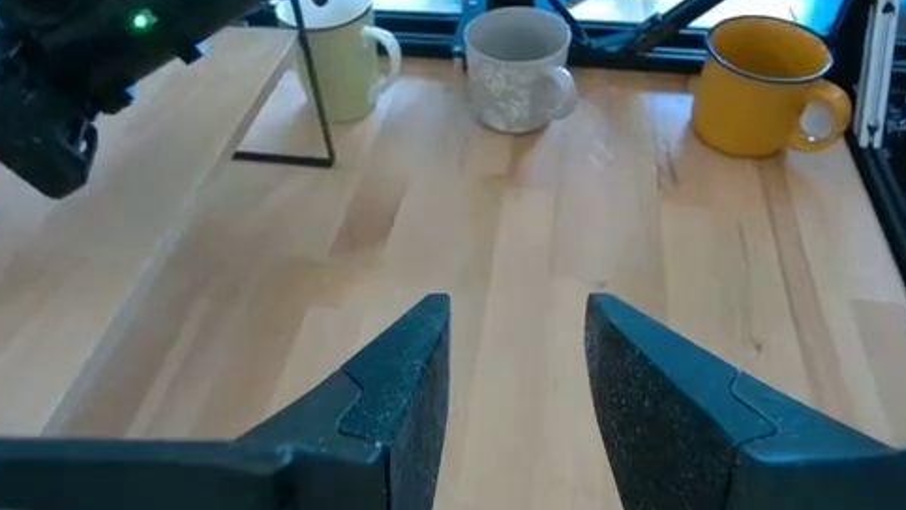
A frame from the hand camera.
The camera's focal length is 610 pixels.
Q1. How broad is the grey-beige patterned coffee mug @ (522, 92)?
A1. 3.7 inches

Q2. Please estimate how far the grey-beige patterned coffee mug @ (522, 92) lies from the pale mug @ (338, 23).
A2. 7.3 inches

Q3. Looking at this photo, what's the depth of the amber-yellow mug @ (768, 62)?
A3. 23.4 inches

